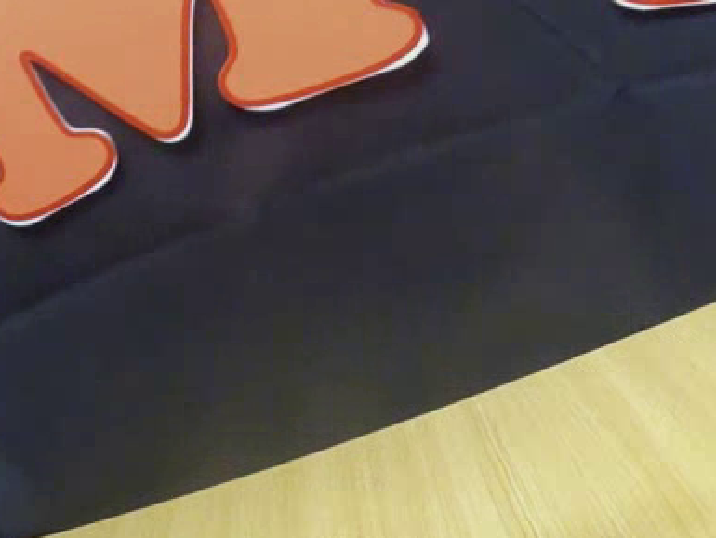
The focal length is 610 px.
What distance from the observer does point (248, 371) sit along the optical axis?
52.8 centimetres

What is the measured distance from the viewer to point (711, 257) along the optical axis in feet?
1.84

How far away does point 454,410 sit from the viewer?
621mm

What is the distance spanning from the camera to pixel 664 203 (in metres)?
0.51

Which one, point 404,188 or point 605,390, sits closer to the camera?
point 404,188

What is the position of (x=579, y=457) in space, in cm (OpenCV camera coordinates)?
(20.1, 18.5, 48.1)

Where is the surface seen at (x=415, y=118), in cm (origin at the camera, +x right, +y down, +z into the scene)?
(4.2, -13.0, 43.3)

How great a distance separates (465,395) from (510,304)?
0.13 metres

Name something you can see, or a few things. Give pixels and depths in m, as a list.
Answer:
- wooden table (661, 488): 0.406 m

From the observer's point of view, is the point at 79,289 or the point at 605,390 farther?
the point at 605,390

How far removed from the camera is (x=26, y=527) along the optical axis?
0.60 metres

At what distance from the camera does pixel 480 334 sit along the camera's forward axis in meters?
0.56

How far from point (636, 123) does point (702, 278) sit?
23.0 centimetres

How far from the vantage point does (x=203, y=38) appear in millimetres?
376

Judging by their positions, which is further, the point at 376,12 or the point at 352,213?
the point at 352,213

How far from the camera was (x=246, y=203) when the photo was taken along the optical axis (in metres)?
0.44

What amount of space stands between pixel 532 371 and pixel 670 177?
26.9 cm

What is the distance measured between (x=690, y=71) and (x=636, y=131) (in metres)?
0.09
